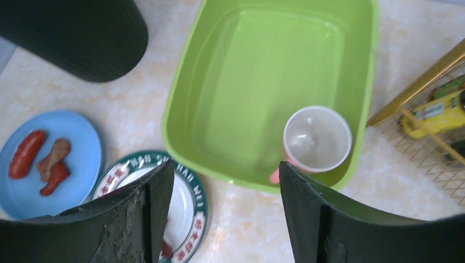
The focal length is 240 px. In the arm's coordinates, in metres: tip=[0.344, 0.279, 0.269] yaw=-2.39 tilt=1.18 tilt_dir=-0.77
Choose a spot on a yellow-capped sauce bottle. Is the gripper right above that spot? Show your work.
Yellow-capped sauce bottle: at (441, 113)
Where the gripper would land: (245, 192)
Gap right in the image: about 0.234 m
Gap up in the image: about 0.079 m
Image right, in the arm's axes = (cos(yaw), sin(yaw)) = (cos(-2.39), sin(-2.39)) = (-0.731, -0.683)
Image up, in the arm's axes = (-sin(yaw), cos(yaw)) = (0.683, -0.731)
Move = gap right * image right + gap up * image up = 0.234 * (-0.731, -0.683) + 0.079 * (0.683, -0.731) = (-0.117, -0.218) m
Target = tip + move = (0.344, 0.279) + (-0.117, -0.218) = (0.227, 0.061) m
Distance to move = sqrt((-0.117)^2 + (-0.218)^2) = 0.247 m
Lined up (within 0.02 m)? 0.247 >= 0.02, so no
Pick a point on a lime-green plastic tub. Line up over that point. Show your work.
Lime-green plastic tub: at (278, 54)
Where the gripper would land: (245, 192)
Gap right in the image: about 0.065 m
Gap up in the image: about 0.250 m
Image right, in the arm's axes = (cos(yaw), sin(yaw)) = (cos(-2.39), sin(-2.39)) = (-0.731, -0.683)
Image up, in the arm's axes = (-sin(yaw), cos(yaw)) = (0.683, -0.731)
Move = gap right * image right + gap up * image up = 0.065 * (-0.731, -0.683) + 0.250 * (0.683, -0.731) = (0.123, -0.227) m
Target = tip + move = (0.344, 0.279) + (0.123, -0.227) = (0.467, 0.052) m
Distance to move = sqrt(0.123^2 + (-0.227)^2) = 0.258 m
Already lined up (within 0.02 m)? 0.258 >= 0.02, so no
